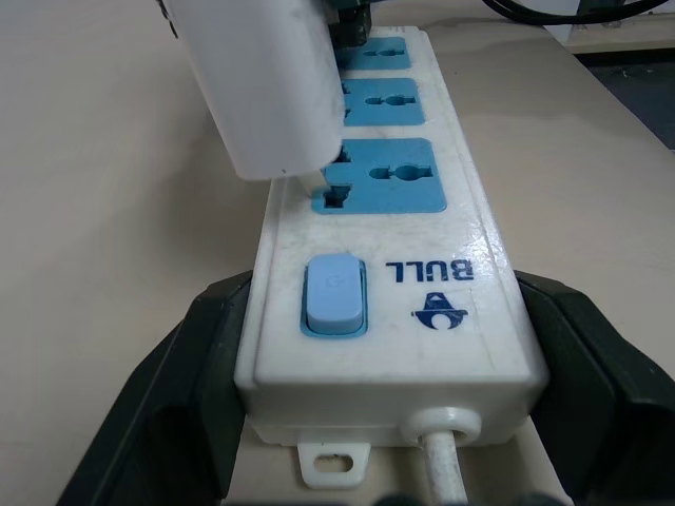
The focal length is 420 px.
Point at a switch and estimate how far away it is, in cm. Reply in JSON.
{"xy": [334, 293], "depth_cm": 8.1}
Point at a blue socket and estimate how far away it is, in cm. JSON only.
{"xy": [384, 174], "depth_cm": 11.5}
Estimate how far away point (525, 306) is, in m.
0.08
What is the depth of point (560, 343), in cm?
7.1
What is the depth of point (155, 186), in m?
0.17
